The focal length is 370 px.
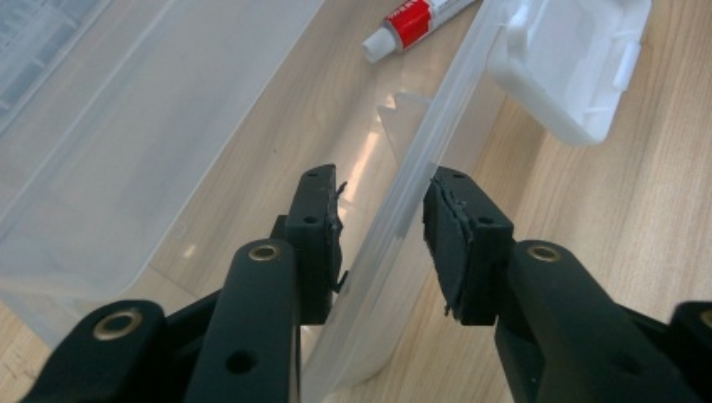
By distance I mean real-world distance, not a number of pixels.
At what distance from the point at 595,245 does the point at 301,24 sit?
0.760 feet

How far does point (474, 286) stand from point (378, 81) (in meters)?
0.179

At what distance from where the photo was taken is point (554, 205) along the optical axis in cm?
17.2

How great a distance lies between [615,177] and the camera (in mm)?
170

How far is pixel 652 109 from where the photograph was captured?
0.582 ft

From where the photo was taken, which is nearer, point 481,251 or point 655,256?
point 481,251

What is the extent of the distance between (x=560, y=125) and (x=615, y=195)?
0.236ft

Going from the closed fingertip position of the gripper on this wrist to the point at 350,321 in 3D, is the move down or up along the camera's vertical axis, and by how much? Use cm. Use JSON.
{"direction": "down", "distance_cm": 2.6}

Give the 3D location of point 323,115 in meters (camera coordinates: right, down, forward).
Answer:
(-0.021, -0.054, 0.227)

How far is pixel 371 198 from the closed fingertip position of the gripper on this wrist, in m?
0.087

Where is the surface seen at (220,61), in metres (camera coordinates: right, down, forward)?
(-0.092, -0.096, 0.247)

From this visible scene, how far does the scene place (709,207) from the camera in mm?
155

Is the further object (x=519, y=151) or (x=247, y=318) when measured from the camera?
(x=519, y=151)

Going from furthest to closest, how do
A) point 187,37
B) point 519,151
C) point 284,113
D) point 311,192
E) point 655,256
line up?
point 187,37 > point 284,113 > point 519,151 > point 655,256 > point 311,192

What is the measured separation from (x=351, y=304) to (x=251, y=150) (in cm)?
17.1

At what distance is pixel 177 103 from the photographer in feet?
0.724

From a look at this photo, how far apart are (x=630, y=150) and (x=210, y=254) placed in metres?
0.226

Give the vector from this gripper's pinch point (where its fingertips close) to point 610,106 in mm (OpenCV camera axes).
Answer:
(80, -36, 16)

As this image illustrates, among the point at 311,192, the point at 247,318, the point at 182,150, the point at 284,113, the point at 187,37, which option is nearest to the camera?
the point at 247,318

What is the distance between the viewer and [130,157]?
209mm

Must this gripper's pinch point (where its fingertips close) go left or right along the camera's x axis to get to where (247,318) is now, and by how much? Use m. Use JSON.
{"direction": "left", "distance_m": 0.026}

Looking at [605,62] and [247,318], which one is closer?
[247,318]

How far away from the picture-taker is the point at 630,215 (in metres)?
0.162

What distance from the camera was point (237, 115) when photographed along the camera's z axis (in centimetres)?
24.4

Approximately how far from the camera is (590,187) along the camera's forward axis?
0.171 m

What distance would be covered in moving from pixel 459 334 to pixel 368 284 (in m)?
0.096

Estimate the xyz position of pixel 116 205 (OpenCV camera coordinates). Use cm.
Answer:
(-13.2, 0.2, 19.9)
